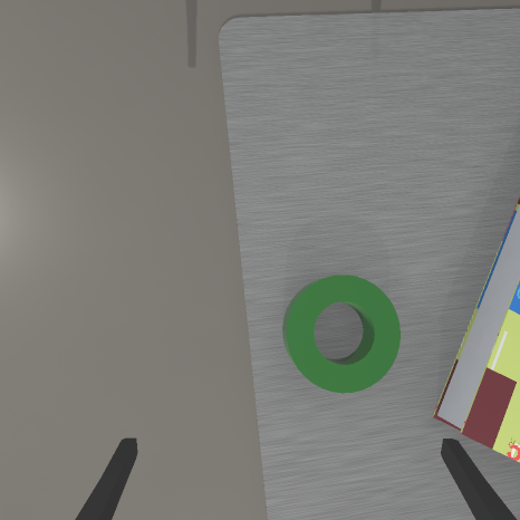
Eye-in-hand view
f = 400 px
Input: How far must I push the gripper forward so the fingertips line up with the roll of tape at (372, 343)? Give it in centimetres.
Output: 8.2 centimetres forward.
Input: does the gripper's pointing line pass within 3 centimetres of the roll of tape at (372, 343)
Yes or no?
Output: no
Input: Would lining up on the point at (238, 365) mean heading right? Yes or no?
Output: no
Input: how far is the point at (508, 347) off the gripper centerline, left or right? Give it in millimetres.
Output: Around 115 millimetres right.
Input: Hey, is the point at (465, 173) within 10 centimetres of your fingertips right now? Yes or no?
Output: no
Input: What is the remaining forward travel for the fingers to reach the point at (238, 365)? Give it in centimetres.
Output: About 9.0 centimetres, forward only.
